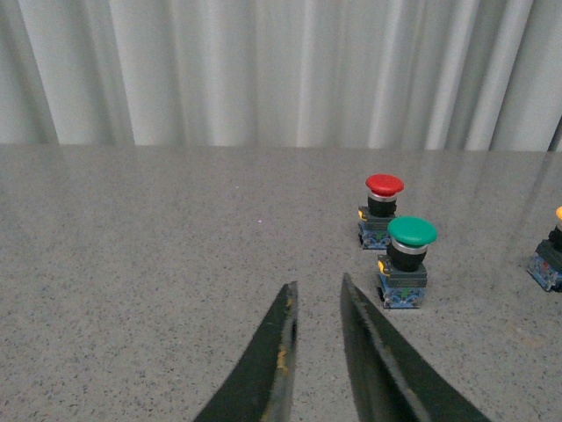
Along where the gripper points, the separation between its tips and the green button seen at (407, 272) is 14.9 cm.
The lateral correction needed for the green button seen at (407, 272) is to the right.
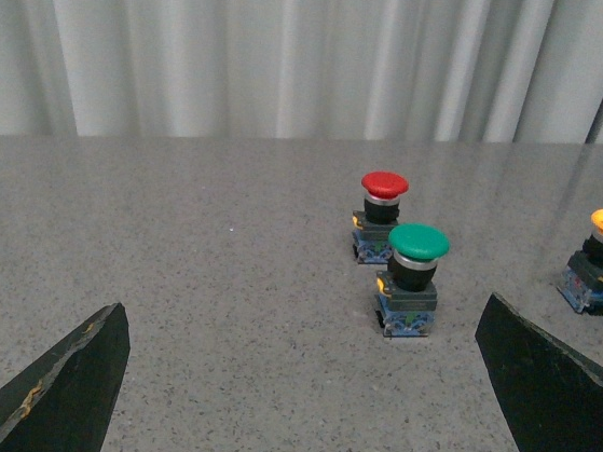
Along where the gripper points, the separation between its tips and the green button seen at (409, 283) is 15.0 cm.
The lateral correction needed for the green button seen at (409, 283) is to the right.
